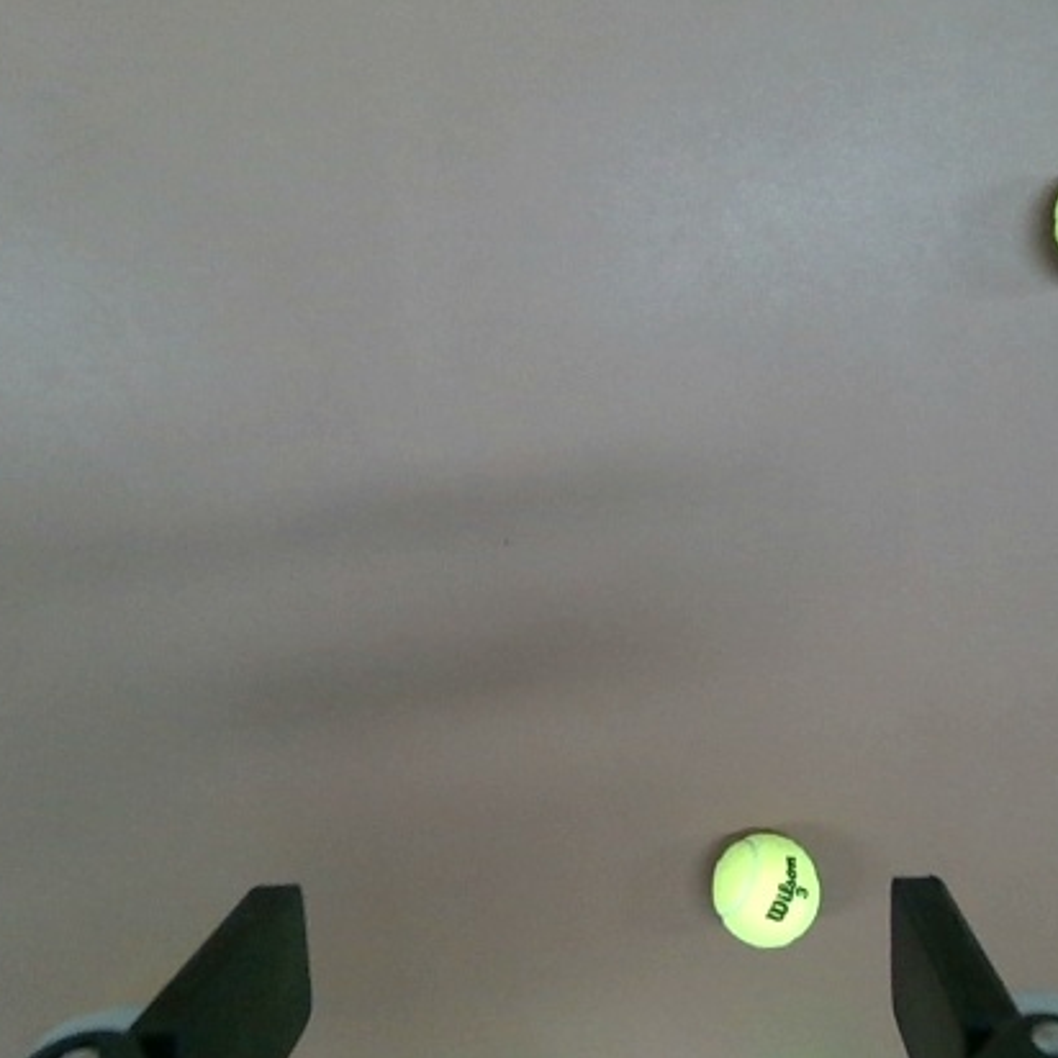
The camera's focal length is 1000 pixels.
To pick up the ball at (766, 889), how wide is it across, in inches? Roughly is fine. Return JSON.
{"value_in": 3}
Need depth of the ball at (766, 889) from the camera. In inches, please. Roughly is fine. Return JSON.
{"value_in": 24}
